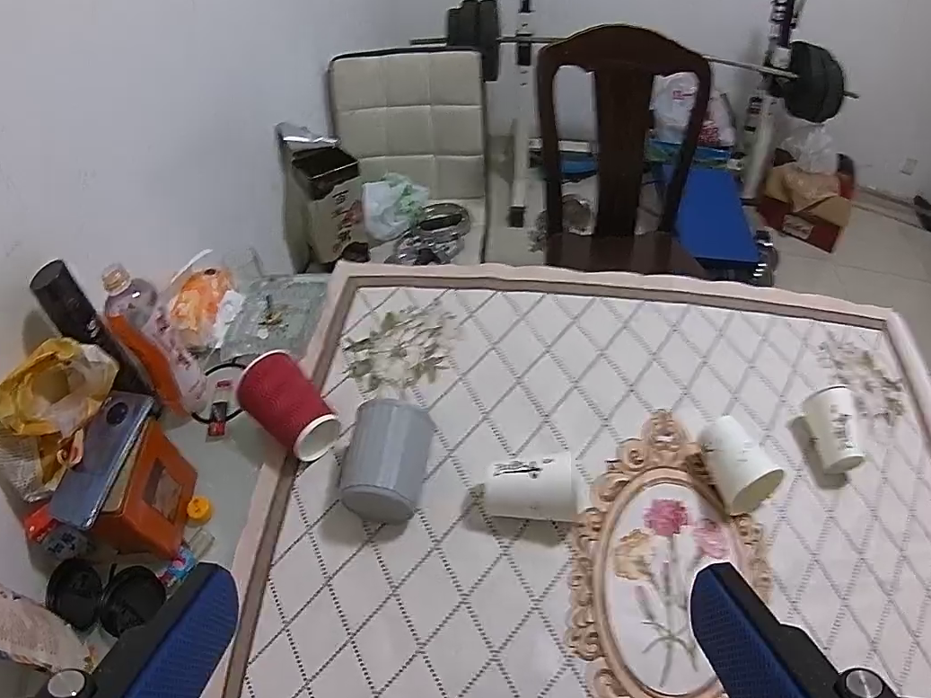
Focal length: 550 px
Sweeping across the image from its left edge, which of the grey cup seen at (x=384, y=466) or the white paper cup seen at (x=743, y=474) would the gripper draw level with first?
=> The grey cup.
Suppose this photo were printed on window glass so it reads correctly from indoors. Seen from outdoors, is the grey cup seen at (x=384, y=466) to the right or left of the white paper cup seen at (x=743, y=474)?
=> Right.
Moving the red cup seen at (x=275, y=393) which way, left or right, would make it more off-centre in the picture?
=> Left.
